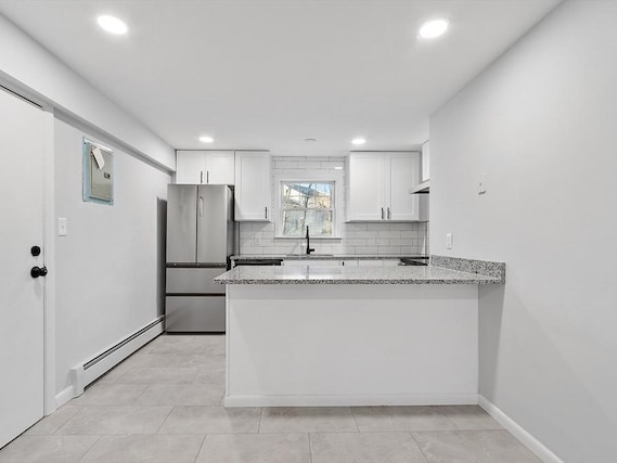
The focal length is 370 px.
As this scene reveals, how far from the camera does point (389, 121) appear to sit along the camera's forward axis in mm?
3639

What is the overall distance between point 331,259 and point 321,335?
2.23 meters

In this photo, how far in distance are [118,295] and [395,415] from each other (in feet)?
8.27

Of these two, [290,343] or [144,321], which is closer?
[290,343]

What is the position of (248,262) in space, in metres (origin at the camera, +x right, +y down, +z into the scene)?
(-0.74, 0.39, 4.53)

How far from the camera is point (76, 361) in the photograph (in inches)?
103

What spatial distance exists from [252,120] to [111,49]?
4.89 ft

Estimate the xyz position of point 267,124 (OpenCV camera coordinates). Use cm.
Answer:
(-41, -107, 367)

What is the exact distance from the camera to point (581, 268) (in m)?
1.71

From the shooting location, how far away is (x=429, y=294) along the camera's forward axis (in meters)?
2.50

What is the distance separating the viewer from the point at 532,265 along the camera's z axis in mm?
2010

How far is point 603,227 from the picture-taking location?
1599 millimetres

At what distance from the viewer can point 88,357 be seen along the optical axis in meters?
2.78

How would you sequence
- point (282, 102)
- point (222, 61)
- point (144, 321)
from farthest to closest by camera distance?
point (144, 321) > point (282, 102) > point (222, 61)

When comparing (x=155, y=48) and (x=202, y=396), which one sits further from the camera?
(x=202, y=396)

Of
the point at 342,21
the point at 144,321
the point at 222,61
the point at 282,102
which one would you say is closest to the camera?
the point at 342,21

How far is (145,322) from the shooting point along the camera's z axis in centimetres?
392

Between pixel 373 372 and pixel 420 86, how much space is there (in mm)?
2087

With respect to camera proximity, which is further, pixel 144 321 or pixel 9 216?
pixel 144 321

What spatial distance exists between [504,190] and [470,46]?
879 mm

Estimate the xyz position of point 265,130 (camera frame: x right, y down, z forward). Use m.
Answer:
(-0.46, -1.06, 3.90)

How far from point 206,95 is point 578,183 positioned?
2.53 metres

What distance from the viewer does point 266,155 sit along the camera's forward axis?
478 cm
